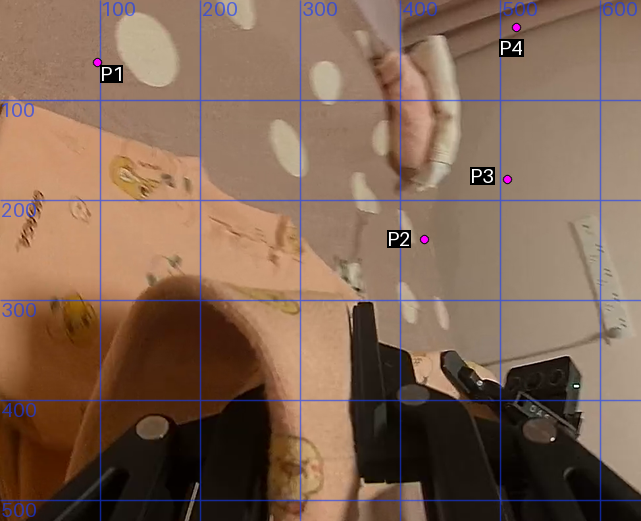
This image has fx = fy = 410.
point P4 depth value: 52.5 in
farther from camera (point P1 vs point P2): point P2
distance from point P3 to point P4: 28.1 in
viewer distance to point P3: 49.9 in
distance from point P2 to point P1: 29.5 in
